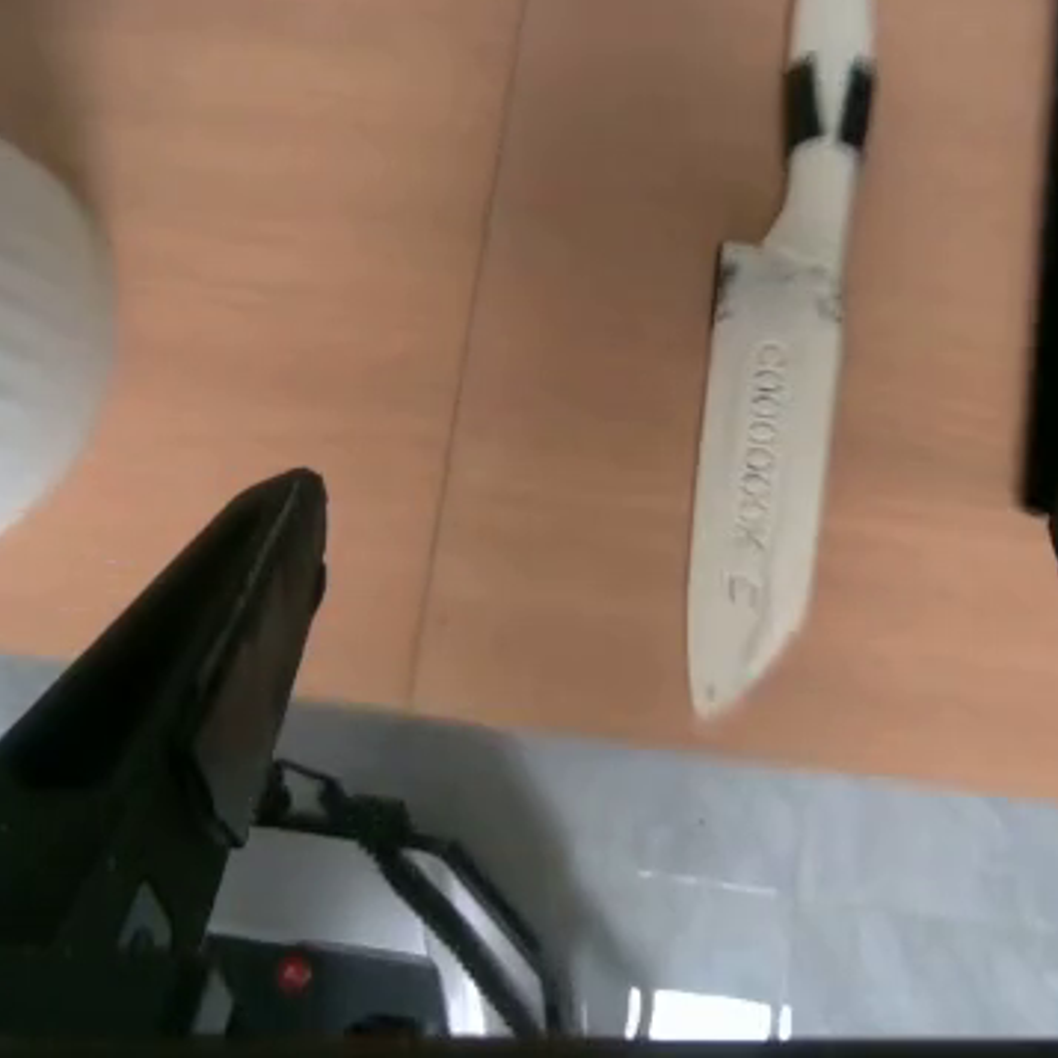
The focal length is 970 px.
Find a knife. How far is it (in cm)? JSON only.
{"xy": [777, 288], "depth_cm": 33.9}
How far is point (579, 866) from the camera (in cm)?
105.1
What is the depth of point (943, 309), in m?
0.351
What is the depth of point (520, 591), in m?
0.339
